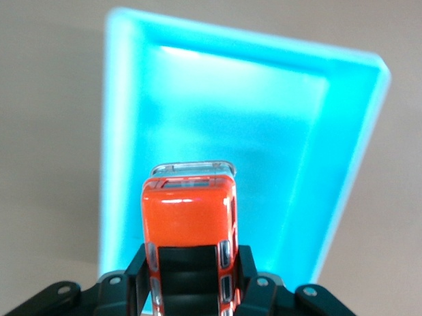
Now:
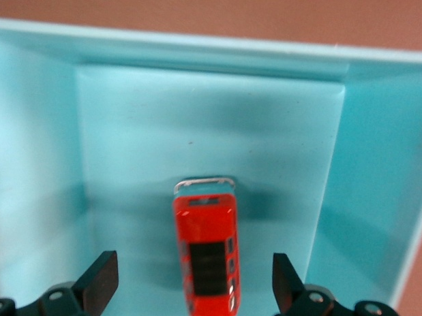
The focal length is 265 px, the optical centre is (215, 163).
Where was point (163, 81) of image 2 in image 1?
[208, 61]
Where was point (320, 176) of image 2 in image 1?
[306, 139]
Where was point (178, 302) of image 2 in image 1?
hidden
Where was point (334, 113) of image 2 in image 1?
[319, 95]
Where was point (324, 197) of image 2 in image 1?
[308, 153]
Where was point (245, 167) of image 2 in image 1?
[256, 126]
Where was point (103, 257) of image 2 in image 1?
on the gripper
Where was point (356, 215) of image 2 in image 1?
[326, 159]
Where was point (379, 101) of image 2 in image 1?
[345, 86]
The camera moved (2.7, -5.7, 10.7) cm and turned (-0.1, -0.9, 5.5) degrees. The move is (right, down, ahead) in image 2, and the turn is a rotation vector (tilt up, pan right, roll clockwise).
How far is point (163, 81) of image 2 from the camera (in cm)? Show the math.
Same point in image 1: (208, 61)
Lens distortion: small
Corrected for the turn = (208, 61) rotated by (0.1, 0.9, -5.5) degrees = (202, 61)
Disparity in x = 202 - 163 = 39 px
Pixels from centre = 202 - 215 = -13 px
Depth = (focal length * move right - pixels from centre * move ahead) / disparity = (265 * 2.7 - (-13) * 10.7) / 39 = (715.5 - (-139.1)) / 39 = 854.6 / 39 = 21.9 cm
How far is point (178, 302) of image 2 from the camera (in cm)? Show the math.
Same point in image 1: hidden, so can't triangulate
Depth ≈ 28.1 cm
